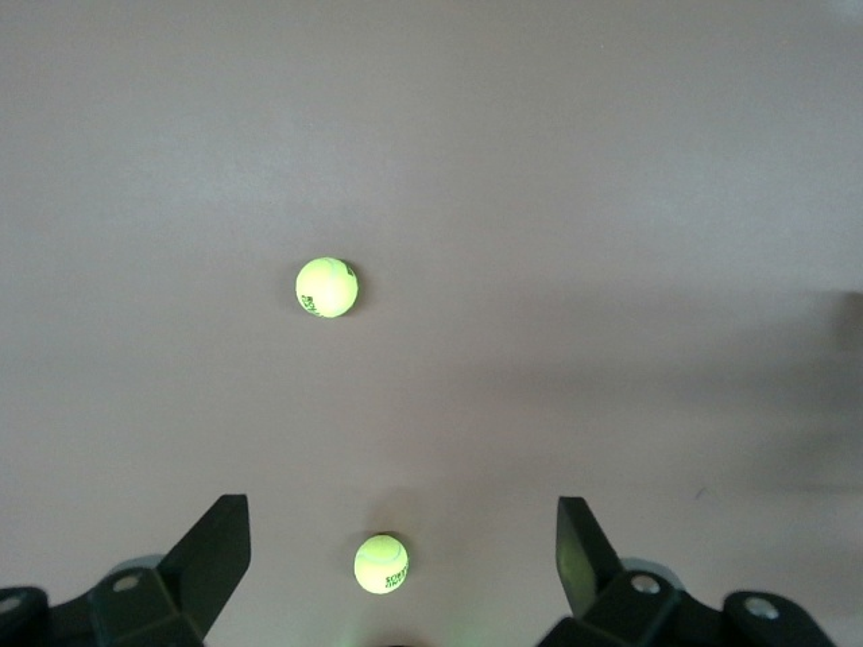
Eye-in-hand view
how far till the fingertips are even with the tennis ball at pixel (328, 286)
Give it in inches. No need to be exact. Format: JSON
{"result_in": 16}

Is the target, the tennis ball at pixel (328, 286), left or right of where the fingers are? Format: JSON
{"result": "left"}

